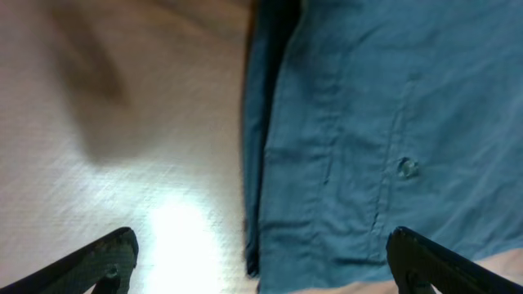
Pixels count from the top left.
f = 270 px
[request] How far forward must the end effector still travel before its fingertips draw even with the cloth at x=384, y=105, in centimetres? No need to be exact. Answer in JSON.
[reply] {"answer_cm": 12}
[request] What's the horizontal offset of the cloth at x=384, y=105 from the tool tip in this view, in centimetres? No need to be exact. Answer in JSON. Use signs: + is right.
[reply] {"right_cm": 9}
